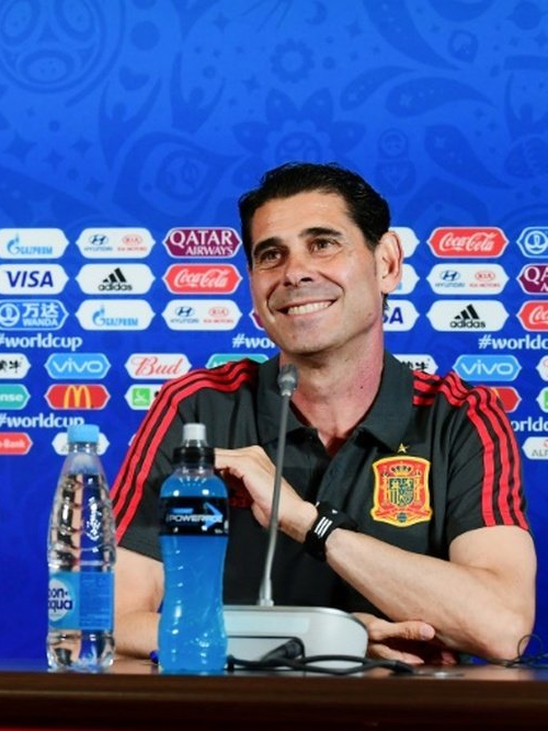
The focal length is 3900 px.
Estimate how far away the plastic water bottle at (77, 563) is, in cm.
405.4
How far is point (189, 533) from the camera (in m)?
3.90
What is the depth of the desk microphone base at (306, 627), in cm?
392.7
